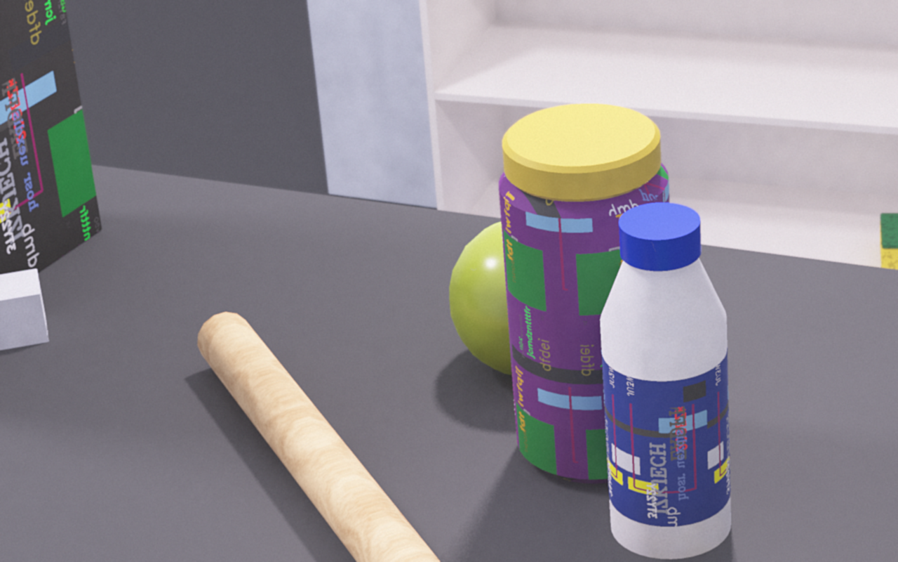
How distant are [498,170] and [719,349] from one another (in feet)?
5.520

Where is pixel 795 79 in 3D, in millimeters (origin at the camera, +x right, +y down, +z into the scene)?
(341, -199, 2286)

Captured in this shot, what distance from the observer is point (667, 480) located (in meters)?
0.879

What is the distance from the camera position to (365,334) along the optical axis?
3.510 feet

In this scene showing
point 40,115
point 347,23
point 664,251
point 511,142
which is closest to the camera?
point 664,251

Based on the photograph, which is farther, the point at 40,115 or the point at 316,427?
the point at 40,115

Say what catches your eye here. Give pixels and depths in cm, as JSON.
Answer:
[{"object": "jar", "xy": [568, 268], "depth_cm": 89.4}]

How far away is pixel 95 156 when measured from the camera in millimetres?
3088

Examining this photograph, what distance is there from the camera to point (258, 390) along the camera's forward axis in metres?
0.986

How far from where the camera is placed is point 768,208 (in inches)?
95.21

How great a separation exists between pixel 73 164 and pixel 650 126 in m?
0.366

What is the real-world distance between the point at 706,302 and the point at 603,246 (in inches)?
2.05

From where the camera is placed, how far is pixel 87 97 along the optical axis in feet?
10.706

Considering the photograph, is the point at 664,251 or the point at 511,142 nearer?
the point at 664,251

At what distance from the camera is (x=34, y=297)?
1.074 m

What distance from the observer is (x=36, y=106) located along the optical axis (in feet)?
3.683

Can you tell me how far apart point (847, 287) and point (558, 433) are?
8.15 inches

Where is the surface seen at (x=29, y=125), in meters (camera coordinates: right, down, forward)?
(-0.203, -0.075, 1.120)
